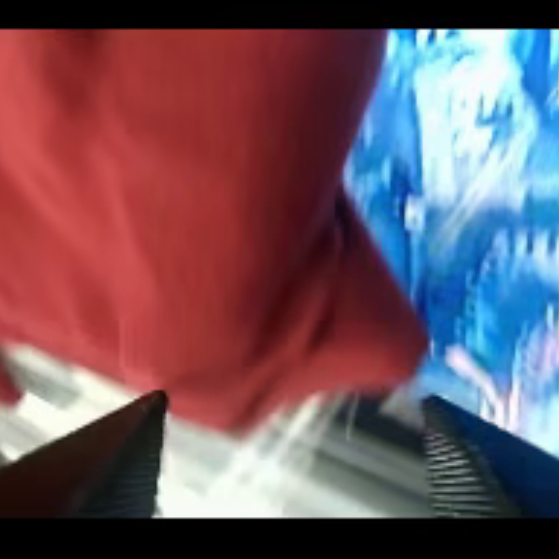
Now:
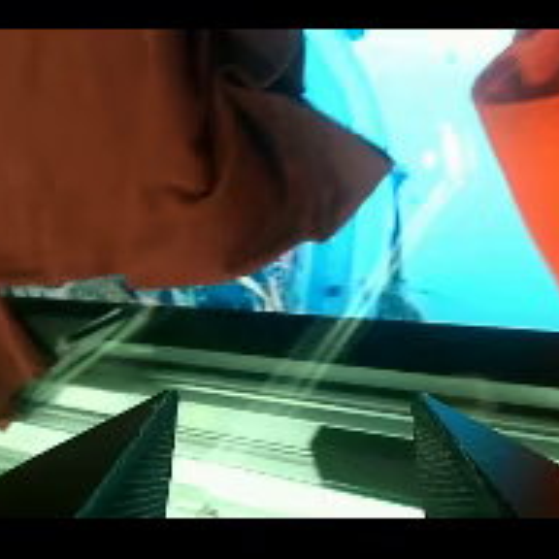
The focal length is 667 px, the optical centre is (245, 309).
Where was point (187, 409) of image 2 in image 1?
[241, 458]
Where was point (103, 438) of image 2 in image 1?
on the gripper
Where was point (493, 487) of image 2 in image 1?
on the gripper
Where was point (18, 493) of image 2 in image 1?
on the gripper
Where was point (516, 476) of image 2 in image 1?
on the gripper
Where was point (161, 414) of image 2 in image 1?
on the gripper
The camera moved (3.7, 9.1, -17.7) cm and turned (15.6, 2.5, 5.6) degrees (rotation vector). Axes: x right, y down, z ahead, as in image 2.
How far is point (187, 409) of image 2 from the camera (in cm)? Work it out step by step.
Match in image 1: (241, 458)
Lens distortion: small
With the camera's turn undone = (241, 458) rotated by (-15.6, -2.5, -5.6) degrees = (235, 668)
Disparity in y = 668 − 409 = 259 px
Pixels from centre = 668 − 309 = 359 px
Depth = (focal length × move down − pixels from centre × move ahead) / disparity = (667 × 9.1 − 359 × (-17.7)) / 259 = (6069.7 − (-6354.3)) / 259 = 12424 / 259 = 48.0 cm
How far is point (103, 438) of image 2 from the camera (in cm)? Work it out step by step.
Match in image 1: it moves with the camera, so can't triangulate
Depth ≈ 13.1 cm
